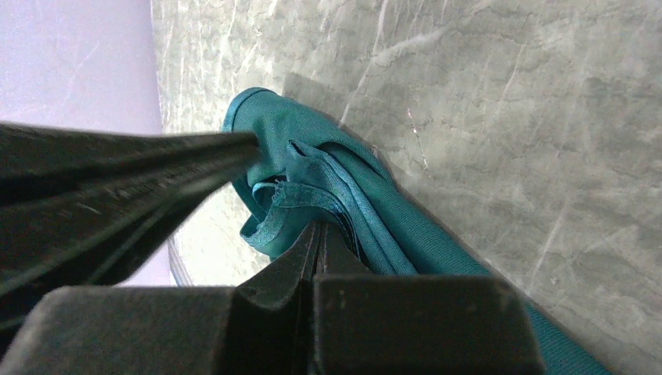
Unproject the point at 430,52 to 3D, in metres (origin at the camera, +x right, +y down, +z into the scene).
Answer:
(0.028, -0.040, 0.102)

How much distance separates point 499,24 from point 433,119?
0.101ft

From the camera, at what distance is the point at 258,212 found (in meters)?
0.166

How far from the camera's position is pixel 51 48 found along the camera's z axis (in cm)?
37.7

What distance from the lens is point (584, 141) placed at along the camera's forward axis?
0.244ft

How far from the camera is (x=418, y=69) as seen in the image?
4.20 inches

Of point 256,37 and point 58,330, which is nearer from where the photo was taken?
point 58,330

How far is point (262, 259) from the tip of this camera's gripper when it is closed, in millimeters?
110

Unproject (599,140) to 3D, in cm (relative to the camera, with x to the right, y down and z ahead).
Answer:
(5.6, -1.0, 7.2)

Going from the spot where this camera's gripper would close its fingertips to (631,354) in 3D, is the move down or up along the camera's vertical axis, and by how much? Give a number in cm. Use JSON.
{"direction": "down", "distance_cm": 1.8}

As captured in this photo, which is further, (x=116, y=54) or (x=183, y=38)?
(x=116, y=54)

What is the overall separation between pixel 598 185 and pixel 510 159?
0.020 metres

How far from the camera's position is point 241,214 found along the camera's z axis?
26.2 centimetres

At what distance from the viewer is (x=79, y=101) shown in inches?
16.23

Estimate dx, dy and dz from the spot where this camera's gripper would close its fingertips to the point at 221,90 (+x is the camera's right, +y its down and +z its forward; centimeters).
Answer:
(-8.0, -9.0, 10.1)

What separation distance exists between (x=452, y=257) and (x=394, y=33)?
0.074 metres

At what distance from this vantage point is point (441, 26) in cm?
9.7

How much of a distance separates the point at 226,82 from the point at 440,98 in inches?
7.17

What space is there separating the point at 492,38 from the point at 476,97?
0.59 inches

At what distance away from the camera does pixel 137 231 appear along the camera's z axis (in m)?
0.116

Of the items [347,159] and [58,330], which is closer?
[58,330]

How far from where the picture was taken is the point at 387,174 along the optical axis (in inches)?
4.86

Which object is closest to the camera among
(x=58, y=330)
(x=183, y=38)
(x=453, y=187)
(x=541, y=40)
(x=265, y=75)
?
(x=58, y=330)

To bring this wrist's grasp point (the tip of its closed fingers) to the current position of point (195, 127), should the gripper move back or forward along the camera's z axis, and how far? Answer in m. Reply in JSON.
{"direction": "forward", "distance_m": 0.174}

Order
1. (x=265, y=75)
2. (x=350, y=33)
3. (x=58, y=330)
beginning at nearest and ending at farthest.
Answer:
(x=58, y=330) < (x=350, y=33) < (x=265, y=75)

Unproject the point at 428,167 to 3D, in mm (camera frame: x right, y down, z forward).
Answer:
(30, -6, 110)

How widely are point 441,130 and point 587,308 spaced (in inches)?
2.32
